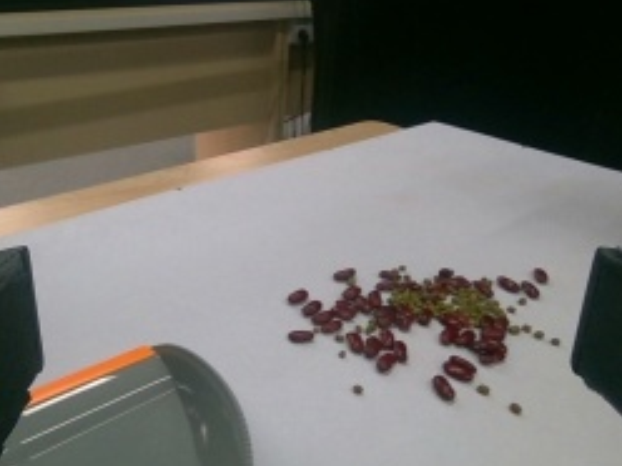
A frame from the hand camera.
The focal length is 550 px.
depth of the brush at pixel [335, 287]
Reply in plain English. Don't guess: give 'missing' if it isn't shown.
missing
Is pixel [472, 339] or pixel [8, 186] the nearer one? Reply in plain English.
Pixel [472, 339], by the look of it.
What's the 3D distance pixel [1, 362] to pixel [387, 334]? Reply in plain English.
About 26.1 centimetres.
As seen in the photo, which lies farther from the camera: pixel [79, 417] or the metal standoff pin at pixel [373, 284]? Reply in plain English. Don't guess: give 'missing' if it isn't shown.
missing
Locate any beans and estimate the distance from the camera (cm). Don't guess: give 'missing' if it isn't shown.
[452, 336], 32.1 centimetres
